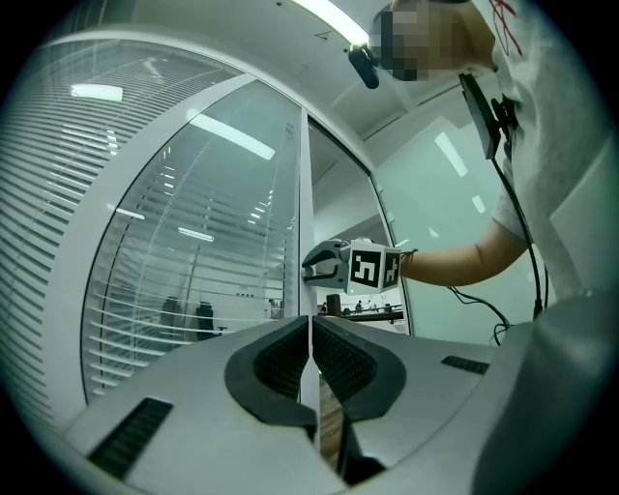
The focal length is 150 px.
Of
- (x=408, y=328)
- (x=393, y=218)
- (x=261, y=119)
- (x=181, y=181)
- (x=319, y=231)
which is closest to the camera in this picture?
(x=181, y=181)

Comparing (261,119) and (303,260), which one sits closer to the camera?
(303,260)

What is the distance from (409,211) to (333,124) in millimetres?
1081

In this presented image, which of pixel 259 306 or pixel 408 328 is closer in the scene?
pixel 259 306

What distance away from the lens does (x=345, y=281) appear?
27.3 centimetres

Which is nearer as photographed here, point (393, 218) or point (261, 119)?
point (261, 119)

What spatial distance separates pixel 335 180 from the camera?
258.3cm

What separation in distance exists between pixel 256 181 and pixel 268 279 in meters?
0.268

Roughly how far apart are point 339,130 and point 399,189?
34.56 inches

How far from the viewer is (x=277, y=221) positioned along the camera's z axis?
37.2 cm

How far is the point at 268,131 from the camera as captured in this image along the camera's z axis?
18.68 inches

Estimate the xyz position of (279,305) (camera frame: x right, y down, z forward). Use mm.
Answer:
(-67, 127, 304)

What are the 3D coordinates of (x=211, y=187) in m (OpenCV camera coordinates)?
(-0.224, -0.138, 0.283)

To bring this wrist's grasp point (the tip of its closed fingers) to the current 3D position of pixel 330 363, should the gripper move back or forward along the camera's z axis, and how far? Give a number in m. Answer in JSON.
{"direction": "back", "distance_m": 0.030}

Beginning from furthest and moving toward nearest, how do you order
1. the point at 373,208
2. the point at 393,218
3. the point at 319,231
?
the point at 319,231
the point at 373,208
the point at 393,218

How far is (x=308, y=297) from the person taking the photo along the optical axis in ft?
1.086

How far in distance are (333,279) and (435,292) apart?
0.899m

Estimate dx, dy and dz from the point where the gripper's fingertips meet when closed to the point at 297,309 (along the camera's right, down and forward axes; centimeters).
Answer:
(-3.5, 8.6, 19.8)

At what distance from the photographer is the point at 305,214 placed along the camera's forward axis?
1.383ft

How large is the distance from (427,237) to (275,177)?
1.019m

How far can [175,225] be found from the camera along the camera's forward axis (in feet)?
0.707

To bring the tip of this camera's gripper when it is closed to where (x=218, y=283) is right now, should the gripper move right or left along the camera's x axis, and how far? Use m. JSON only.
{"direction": "left", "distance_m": 0.179}

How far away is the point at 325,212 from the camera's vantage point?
2.554 metres

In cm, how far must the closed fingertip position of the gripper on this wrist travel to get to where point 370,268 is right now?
12.5

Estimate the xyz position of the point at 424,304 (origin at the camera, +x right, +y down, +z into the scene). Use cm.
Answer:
(74.4, 37.1, 77.1)

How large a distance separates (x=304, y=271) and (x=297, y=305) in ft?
0.269

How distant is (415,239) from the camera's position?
910mm
